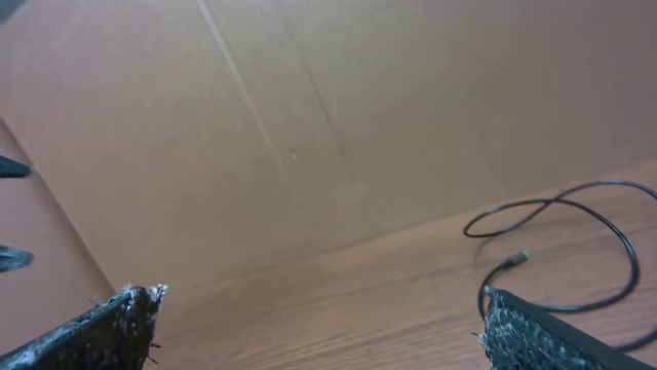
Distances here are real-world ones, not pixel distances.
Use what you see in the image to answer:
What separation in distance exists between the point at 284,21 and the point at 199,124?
0.924 feet

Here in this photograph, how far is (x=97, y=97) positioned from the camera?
0.753 metres

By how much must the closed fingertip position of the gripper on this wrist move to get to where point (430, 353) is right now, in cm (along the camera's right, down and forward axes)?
(11.8, 15.6, 27.7)

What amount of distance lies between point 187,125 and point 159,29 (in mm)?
194

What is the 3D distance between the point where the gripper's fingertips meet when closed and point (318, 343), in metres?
0.419

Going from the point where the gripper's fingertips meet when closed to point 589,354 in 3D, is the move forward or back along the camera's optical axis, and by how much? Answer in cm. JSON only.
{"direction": "back", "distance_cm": 3.5}

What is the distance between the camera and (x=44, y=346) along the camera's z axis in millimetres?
61

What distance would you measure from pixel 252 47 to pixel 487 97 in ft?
1.395

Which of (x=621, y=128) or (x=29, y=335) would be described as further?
(x=29, y=335)

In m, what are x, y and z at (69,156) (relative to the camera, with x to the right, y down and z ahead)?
(-0.652, -0.067, 0.839)

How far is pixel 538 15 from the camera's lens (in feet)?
1.608

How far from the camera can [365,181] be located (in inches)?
25.78

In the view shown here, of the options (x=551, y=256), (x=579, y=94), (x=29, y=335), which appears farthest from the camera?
(x=29, y=335)

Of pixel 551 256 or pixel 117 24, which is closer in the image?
pixel 551 256

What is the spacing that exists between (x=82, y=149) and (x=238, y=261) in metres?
0.477

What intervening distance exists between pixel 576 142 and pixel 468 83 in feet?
0.649

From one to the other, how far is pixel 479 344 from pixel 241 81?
57.7cm

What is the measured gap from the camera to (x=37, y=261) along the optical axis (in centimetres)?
89.0

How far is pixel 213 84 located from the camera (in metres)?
0.667

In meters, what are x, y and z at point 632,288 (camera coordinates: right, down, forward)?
(0.311, 0.106, 0.335)

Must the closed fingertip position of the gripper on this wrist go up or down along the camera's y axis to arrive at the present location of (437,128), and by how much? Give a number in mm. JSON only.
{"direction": "up", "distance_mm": 130}

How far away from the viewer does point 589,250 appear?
40.6 centimetres

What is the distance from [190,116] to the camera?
0.706 metres

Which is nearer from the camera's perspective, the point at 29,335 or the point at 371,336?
the point at 371,336

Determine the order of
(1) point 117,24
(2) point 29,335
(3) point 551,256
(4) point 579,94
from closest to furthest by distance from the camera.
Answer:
(3) point 551,256 → (4) point 579,94 → (1) point 117,24 → (2) point 29,335

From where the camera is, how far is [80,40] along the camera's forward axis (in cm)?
71.3

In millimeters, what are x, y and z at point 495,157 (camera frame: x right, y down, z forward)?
(295, -44, 577)
